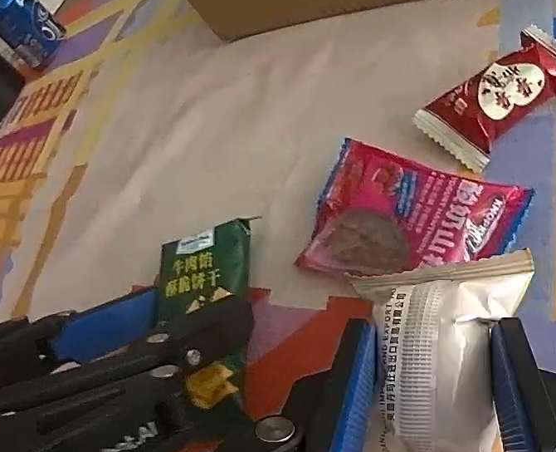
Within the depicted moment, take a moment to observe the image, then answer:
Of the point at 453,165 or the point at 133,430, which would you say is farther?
the point at 453,165

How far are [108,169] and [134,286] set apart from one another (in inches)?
4.21

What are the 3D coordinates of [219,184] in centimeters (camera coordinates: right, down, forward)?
(-3.0, -2.0, 25.5)

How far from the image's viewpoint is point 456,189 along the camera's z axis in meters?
0.16

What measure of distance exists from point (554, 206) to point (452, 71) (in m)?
0.08

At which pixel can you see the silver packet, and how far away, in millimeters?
[436,370], 106 millimeters

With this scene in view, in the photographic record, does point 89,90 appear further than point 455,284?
Yes

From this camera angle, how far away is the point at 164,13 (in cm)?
41.7

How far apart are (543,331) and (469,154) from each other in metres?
0.07

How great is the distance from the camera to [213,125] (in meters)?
0.28

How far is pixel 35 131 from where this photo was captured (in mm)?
468

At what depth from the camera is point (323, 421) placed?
0.08 meters

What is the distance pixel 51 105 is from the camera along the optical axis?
1.560 feet

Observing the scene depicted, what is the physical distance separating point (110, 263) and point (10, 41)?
0.42 metres

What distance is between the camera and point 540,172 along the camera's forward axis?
161 mm

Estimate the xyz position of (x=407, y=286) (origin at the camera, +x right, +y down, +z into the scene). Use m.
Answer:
(0.031, 0.015, 0.121)

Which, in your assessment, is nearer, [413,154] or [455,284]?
[455,284]

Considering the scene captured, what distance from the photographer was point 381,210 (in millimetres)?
175
